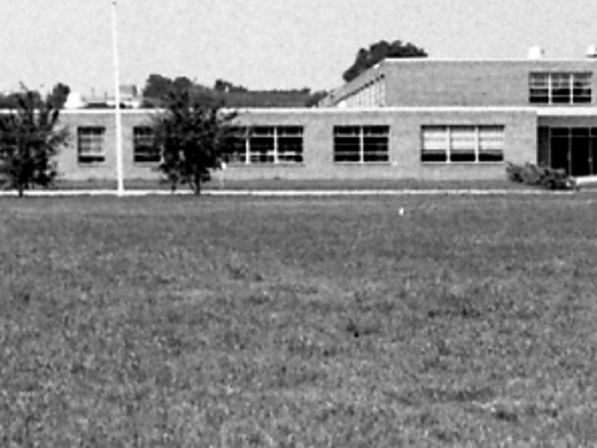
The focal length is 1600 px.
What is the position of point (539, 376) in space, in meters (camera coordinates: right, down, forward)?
(1.76, 1.12, 12.00)

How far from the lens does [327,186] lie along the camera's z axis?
222 feet

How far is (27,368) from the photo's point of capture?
12.1 m

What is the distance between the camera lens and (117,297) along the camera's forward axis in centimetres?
1603

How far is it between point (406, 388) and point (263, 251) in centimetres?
1028

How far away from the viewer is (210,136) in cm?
5612

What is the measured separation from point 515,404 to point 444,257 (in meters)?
9.63

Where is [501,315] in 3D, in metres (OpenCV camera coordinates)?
(1.84, 0.83, 14.82)

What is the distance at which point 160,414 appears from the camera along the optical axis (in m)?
10.6

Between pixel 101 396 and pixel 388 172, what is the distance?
6642 centimetres

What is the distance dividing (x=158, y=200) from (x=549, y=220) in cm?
2012

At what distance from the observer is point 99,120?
7621 centimetres

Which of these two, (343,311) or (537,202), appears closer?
(343,311)

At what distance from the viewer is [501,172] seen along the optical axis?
77700 mm

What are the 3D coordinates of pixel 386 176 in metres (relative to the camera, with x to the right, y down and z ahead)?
(4.17, -2.28, 77.11)

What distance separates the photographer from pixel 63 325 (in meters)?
14.1

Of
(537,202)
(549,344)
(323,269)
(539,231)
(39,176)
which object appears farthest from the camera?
(39,176)

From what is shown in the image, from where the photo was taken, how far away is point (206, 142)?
2208 inches

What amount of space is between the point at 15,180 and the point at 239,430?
46579 mm

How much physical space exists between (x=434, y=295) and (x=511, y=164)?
60.1 m

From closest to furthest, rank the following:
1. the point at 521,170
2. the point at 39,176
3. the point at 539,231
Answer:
1. the point at 539,231
2. the point at 39,176
3. the point at 521,170

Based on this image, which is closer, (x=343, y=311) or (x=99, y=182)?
(x=343, y=311)

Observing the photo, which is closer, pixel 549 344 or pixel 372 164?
pixel 549 344
